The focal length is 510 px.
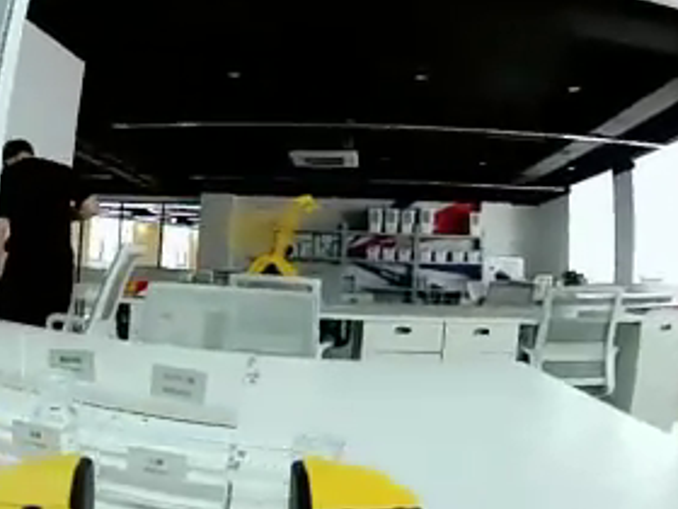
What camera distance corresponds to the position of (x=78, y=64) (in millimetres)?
3504

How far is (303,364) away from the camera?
1.129 metres

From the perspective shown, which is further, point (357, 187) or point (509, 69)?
point (357, 187)

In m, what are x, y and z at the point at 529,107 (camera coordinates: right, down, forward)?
(1.952, -1.367, 4.709)

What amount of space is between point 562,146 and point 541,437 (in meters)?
5.599

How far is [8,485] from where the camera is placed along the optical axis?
0.074 m

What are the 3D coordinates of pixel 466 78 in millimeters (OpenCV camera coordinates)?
(1176, -1478, 4226)

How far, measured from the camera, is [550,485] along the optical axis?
45.4cm

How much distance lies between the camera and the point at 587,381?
237.7cm

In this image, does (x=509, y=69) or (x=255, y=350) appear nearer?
(x=255, y=350)

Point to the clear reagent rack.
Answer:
(93, 420)

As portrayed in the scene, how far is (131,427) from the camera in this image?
0.390m

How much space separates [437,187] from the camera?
20.657 feet

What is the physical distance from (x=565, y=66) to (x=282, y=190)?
3.535 metres

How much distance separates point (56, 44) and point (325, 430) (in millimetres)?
3720

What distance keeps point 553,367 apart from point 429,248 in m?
3.624

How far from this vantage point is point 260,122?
5203 mm

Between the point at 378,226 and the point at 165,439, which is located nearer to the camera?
the point at 165,439
